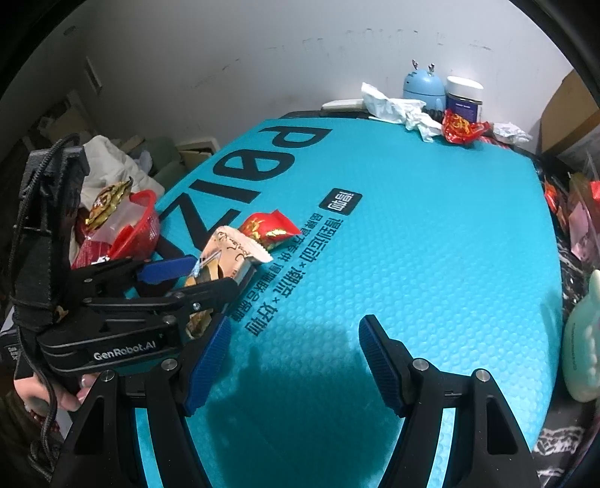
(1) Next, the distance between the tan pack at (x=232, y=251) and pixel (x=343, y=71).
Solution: 47.4 cm
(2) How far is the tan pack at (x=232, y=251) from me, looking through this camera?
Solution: 17.3 cm
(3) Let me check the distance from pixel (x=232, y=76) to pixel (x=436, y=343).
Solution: 78.2 cm
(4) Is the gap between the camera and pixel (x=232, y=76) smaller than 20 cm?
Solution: No
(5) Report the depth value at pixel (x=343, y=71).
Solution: 37.6 cm
